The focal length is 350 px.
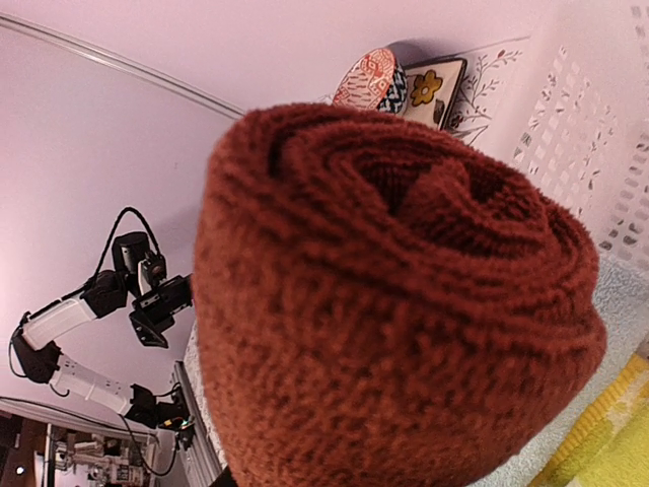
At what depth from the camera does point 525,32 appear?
0.266 m

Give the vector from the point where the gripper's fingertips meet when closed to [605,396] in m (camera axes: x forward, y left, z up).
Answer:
(0.043, -0.157, -0.035)

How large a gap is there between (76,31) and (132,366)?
3.011 ft

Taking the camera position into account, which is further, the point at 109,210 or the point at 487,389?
the point at 109,210

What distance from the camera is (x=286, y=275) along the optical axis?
0.129 ft

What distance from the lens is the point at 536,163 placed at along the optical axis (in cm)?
24.0

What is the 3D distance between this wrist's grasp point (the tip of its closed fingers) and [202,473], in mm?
670

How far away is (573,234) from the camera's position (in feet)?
0.177

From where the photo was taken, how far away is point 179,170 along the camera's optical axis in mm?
849

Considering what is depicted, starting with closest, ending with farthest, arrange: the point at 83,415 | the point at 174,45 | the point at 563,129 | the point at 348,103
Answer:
the point at 563,129
the point at 348,103
the point at 174,45
the point at 83,415

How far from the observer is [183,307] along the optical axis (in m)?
0.547

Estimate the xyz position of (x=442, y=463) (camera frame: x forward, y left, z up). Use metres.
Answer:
(0.043, -0.018, -0.034)

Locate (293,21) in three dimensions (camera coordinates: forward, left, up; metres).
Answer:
(0.411, 0.045, 0.302)

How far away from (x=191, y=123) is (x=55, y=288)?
57.9 cm

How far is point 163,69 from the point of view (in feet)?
2.375

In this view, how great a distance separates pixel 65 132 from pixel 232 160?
93.6cm

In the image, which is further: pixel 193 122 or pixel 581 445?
pixel 193 122

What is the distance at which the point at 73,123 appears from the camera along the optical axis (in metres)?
0.677

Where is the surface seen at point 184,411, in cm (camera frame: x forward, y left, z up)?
(71.7, 34.2, -41.1)

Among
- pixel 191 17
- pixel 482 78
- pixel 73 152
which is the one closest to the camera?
pixel 482 78

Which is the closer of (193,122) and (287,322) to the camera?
(287,322)

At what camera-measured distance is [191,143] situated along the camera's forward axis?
0.851 meters

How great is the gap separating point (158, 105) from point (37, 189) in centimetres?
39.1

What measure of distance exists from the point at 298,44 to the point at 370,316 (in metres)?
0.528

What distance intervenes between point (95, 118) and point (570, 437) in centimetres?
101.5

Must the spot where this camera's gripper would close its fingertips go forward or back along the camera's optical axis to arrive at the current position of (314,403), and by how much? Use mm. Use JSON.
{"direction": "back", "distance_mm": 52}

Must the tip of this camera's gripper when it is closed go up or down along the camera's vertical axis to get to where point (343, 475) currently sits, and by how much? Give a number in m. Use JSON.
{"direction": "up", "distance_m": 0.017}
